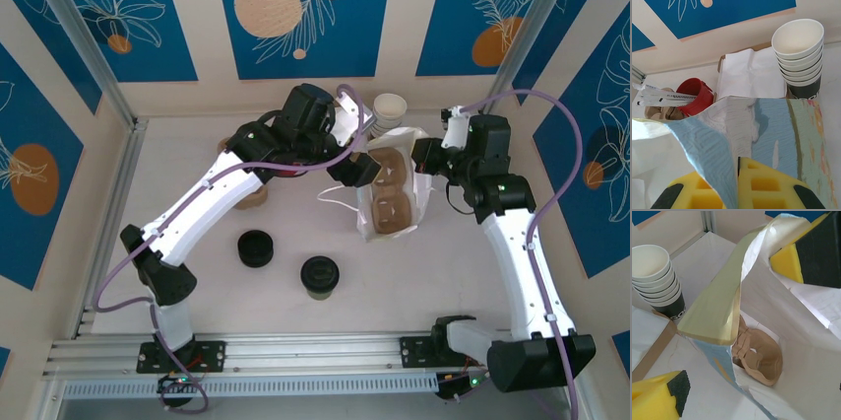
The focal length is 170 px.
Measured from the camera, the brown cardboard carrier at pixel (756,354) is 43 centimeters away.
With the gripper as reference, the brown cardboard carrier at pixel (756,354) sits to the left.
